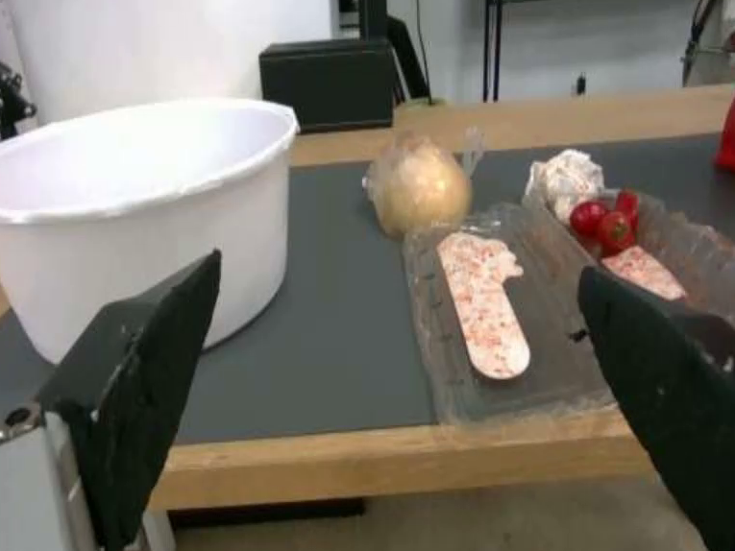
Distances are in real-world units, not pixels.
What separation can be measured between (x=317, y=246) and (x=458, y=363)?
0.18m

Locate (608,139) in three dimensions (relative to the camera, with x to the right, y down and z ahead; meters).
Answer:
(0.320, -0.136, 0.621)

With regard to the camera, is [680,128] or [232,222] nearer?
[232,222]

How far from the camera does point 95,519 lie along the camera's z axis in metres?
0.08

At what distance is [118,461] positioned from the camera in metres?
0.08

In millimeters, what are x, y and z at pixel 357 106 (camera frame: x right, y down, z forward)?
(-15, -197, 722)

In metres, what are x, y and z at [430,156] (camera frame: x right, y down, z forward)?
(0.056, -0.079, 0.415)

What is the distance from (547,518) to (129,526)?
123.3cm

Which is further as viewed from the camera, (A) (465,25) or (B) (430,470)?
(A) (465,25)

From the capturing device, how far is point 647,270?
330 mm

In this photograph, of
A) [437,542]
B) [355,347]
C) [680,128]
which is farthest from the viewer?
[437,542]

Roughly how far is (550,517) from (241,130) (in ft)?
3.50

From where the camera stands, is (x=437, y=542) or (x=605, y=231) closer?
(x=605, y=231)

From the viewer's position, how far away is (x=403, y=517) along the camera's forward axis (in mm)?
1168

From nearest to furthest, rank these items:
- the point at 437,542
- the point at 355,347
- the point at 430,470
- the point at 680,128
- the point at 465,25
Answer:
the point at 430,470, the point at 355,347, the point at 680,128, the point at 437,542, the point at 465,25

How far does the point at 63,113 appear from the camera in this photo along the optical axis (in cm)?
83.6

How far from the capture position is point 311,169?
59.4 cm

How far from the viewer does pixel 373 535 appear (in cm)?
113.7

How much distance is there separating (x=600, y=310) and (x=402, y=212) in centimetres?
30.6

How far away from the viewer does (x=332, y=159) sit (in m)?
0.62

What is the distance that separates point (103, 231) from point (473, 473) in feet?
0.72

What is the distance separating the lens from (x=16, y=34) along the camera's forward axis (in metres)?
0.78

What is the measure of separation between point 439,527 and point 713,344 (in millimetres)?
1156
